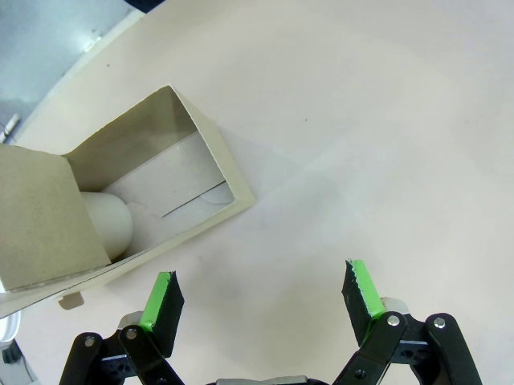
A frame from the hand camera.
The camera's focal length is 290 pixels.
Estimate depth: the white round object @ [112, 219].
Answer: about 22.0 cm
